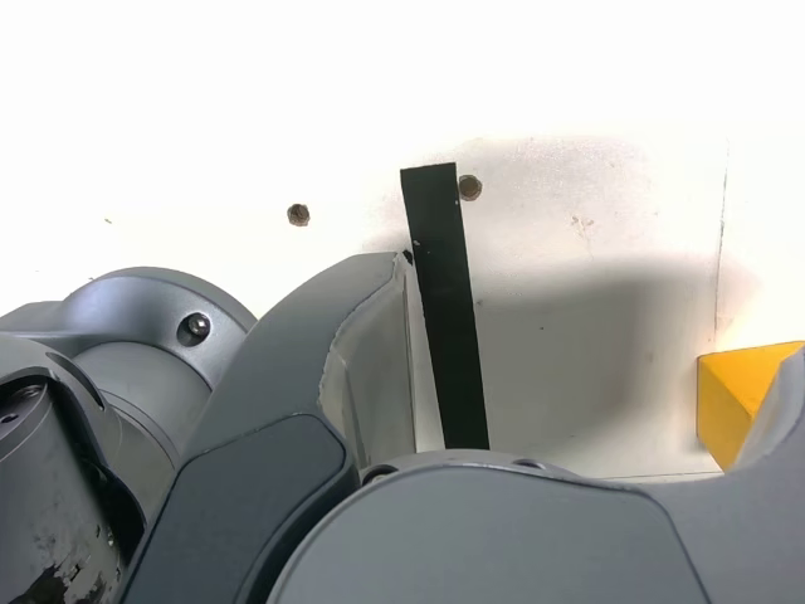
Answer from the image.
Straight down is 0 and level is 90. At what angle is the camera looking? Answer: 25°
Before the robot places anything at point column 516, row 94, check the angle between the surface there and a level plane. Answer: 0°
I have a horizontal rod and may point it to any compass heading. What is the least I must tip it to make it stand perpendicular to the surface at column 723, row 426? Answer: 0°
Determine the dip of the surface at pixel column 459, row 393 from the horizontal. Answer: 1°
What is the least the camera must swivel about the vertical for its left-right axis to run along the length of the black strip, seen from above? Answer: 80°
